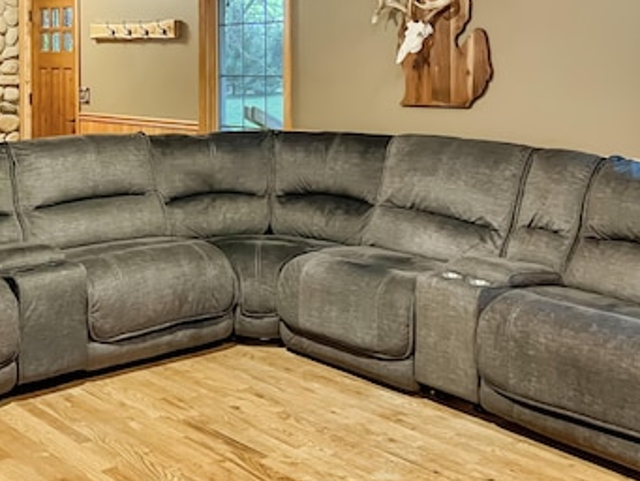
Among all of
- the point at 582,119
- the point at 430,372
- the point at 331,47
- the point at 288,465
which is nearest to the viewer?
the point at 288,465

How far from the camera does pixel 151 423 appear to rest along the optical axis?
360 centimetres

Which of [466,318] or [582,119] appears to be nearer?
[466,318]

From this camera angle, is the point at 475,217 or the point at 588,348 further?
the point at 475,217

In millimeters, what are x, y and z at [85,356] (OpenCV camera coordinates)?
(-1011, 497, 3980)

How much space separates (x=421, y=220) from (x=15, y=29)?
5421 mm

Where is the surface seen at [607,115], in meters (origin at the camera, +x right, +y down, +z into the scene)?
(1.37, -0.60, 4.56)

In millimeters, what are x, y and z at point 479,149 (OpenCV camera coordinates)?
(744, -431, 4432)

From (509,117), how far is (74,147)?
225cm

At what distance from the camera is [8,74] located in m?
8.36

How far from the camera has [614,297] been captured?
3.76 meters

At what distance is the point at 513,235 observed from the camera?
421cm

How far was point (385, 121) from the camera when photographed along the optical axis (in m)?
5.49

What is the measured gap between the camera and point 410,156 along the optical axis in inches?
184

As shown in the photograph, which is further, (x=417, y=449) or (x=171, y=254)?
(x=171, y=254)

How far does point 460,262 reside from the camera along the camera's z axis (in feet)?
13.2

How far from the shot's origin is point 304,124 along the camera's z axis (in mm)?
5958

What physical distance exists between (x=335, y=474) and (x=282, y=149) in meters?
2.37

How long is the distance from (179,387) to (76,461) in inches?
32.2

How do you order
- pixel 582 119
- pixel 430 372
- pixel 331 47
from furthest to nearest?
pixel 331 47, pixel 582 119, pixel 430 372

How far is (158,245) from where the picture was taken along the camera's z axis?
14.5ft

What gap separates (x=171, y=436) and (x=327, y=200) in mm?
1857

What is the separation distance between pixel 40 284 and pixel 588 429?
84.8 inches
